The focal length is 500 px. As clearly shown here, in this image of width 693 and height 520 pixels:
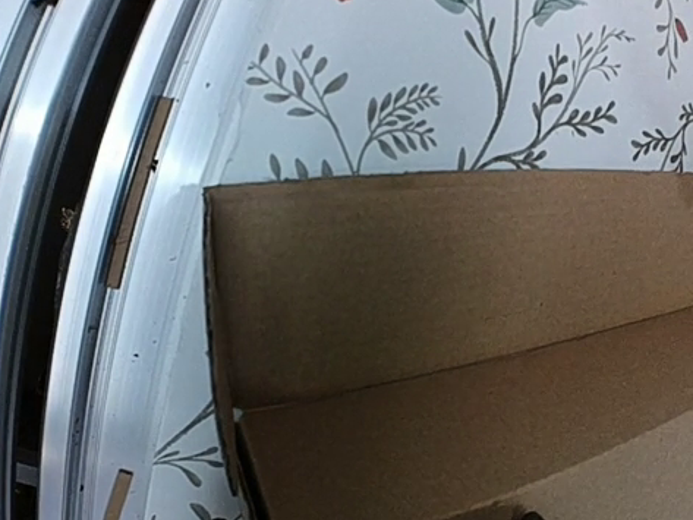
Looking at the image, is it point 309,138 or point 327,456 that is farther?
point 309,138

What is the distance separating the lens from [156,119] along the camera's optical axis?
4.98 inches

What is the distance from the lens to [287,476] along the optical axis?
0.096 metres

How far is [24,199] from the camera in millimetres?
107

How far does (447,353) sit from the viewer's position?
0.139 m

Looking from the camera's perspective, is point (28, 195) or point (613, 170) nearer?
point (28, 195)

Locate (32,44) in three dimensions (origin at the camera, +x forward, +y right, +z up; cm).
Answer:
(10.4, -8.1, 5.7)

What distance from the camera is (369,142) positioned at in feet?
0.434

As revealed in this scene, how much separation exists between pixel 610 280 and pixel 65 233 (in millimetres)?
176

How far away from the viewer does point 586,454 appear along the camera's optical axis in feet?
0.296

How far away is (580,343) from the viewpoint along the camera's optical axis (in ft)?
0.497

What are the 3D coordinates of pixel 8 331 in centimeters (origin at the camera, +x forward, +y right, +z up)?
(11.2, -9.1, -1.8)

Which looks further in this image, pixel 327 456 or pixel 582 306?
pixel 582 306

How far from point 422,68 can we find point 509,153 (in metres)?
0.038

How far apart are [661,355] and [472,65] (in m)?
0.108

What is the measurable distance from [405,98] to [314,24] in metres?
0.032

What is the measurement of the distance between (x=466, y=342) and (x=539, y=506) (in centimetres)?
6.0

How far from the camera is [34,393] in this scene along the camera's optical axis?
0.127m

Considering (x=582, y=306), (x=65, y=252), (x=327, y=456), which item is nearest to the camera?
(x=327, y=456)

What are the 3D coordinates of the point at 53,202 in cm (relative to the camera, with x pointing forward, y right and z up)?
(11.9, -7.9, 1.6)

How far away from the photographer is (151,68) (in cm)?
12.1

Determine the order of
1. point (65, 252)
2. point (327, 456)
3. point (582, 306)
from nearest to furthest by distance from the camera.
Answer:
point (327, 456) < point (65, 252) < point (582, 306)

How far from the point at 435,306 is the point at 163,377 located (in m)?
0.081
